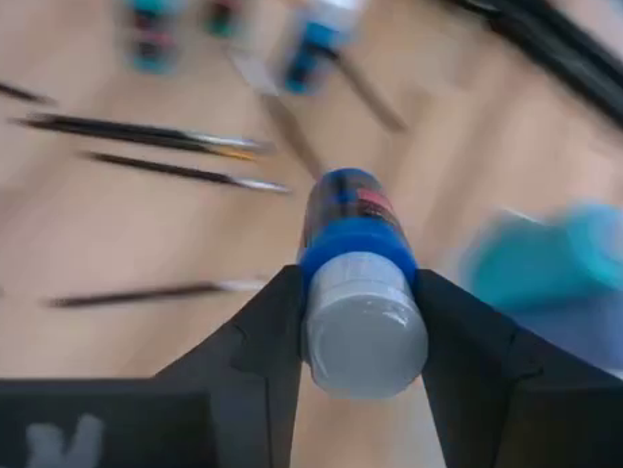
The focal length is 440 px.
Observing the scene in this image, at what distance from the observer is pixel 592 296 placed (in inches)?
9.69

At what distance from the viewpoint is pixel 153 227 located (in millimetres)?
307

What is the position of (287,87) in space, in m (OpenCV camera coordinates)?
(-0.020, -0.123, 0.369)

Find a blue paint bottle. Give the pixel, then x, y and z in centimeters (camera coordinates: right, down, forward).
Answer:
(356, 238), at (1.0, 0.1, 10.1)

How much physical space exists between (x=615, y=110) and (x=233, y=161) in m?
0.439

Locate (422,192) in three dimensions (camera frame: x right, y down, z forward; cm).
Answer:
(9.8, -3.6, 38.3)

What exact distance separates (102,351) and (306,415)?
14.0 cm

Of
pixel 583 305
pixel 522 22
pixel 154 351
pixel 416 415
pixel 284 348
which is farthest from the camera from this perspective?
pixel 522 22

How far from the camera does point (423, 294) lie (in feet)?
0.298

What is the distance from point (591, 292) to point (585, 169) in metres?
0.267

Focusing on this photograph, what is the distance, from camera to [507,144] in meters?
0.430

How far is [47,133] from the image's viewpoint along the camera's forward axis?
0.991ft

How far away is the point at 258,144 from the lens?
0.348 m

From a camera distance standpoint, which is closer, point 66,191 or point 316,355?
point 316,355

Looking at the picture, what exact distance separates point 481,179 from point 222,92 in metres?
0.246

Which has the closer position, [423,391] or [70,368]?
[70,368]

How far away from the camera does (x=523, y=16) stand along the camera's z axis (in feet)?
1.529

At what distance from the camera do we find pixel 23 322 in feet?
0.882
